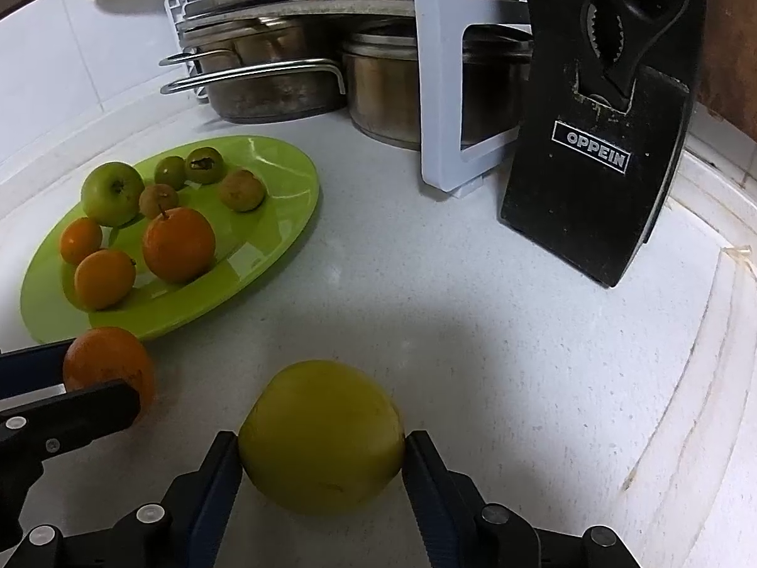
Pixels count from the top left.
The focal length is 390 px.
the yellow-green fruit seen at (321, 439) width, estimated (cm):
4
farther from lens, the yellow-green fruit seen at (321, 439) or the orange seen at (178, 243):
orange
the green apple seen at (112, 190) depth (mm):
230
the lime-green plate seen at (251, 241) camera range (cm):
21
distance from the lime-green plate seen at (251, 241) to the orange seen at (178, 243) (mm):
41
